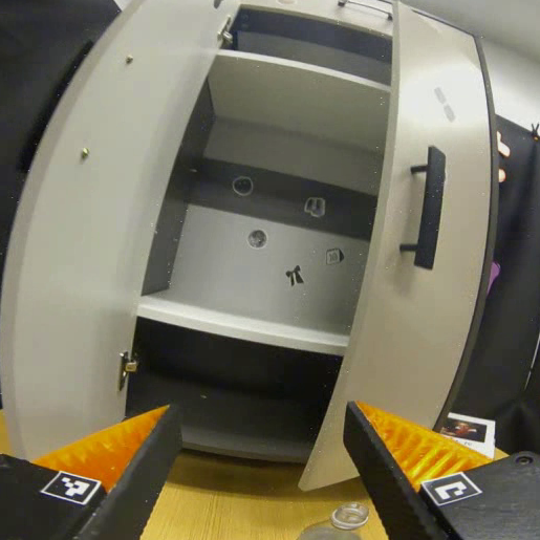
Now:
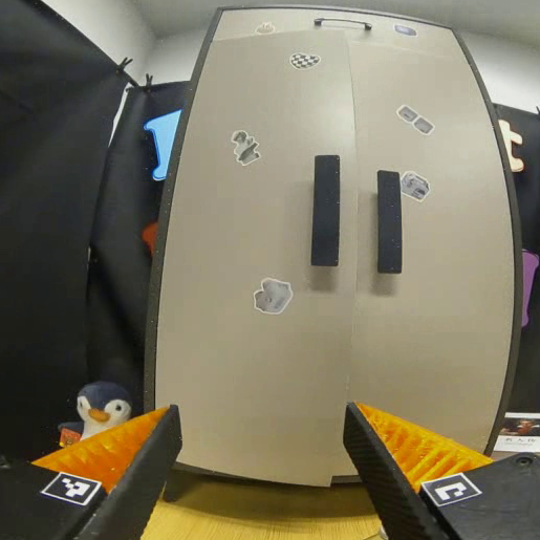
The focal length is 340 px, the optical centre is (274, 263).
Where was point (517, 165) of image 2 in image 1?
[500, 176]
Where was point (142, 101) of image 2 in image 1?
hidden
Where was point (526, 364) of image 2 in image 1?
[472, 367]
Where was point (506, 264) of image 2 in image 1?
[476, 268]
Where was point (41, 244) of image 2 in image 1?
[9, 185]
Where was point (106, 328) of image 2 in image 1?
hidden
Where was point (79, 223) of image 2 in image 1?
hidden
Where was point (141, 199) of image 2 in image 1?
hidden
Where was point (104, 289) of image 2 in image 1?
hidden
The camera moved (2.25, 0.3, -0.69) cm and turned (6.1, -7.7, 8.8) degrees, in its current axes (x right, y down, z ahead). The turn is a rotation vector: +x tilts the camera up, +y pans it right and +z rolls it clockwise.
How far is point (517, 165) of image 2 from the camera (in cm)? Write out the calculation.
Match in image 1: (500, 176)
Lens distortion: too large to triangulate
Depth ≈ 92.1 cm
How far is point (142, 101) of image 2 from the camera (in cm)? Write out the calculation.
Match in image 1: hidden, so can't triangulate
Depth ≈ 124.8 cm
